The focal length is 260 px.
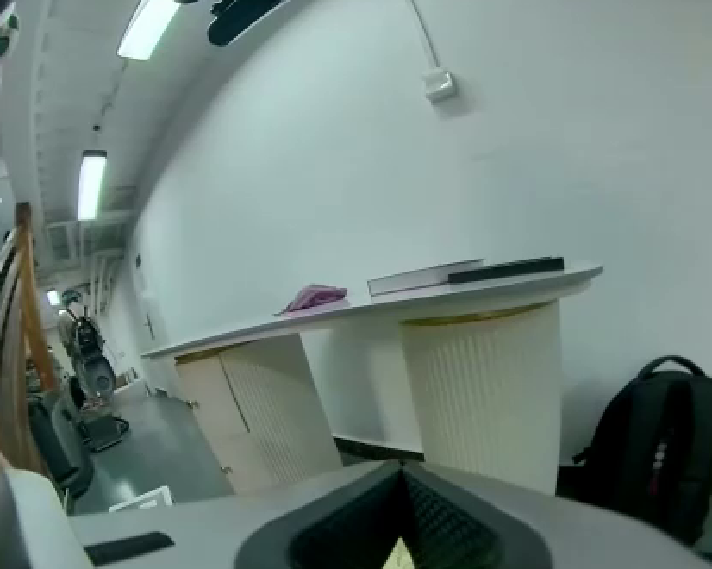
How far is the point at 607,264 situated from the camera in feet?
1.59

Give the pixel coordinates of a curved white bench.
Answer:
(218, 335)

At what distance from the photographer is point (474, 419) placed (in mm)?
311

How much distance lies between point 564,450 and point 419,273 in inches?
30.05

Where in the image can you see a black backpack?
[657,445]

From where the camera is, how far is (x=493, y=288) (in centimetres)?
23.0

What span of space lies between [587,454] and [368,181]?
1.09m

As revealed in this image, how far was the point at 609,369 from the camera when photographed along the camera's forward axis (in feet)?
1.57

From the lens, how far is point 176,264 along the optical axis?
2038 mm

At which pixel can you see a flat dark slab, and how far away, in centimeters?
[505,269], 29.9 centimeters

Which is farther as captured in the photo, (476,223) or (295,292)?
(295,292)

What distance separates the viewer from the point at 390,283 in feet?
1.57

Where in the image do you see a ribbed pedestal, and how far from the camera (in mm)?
[483,393], 302 mm

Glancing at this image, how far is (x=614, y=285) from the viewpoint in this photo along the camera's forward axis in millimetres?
476

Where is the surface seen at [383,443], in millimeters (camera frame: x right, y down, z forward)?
(105, 700, 1003)

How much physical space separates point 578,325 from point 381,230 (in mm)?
661

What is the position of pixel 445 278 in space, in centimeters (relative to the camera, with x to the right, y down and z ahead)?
(14.0, -1.2, 39.7)

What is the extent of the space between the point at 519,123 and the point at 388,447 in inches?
49.94

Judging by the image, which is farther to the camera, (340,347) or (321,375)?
(321,375)

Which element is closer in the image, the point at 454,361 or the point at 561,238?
the point at 454,361

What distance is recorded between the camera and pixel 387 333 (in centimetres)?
92.2
